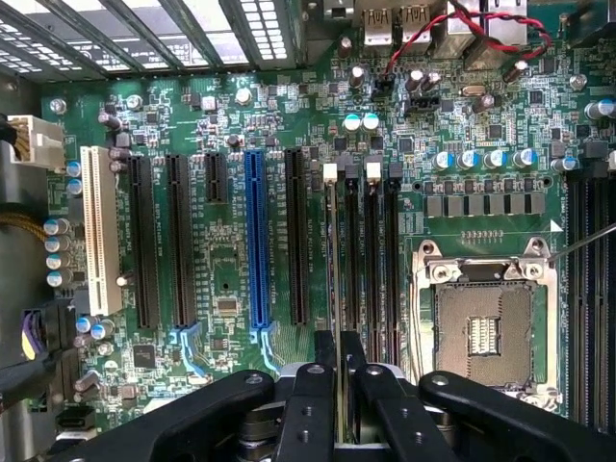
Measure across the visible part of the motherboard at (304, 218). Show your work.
Actual size ≈ 26.7 cm
Edges: (57, 227), (567, 210)
Size in the image = √((567 - 57)² + (227 - 210)²) = 510 px
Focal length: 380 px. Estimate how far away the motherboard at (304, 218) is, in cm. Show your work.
Distance from the camera = focal length × actual size / size in the image = 380 × 26.7 / 510 = 19.9 cm
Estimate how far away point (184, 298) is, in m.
0.195
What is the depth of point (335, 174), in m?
0.181
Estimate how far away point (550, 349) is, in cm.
19.7
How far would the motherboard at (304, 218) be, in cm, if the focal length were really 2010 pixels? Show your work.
Distance from the camera = focal length × actual size / size in the image = 2010 × 26.7 / 510 = 105.2 cm
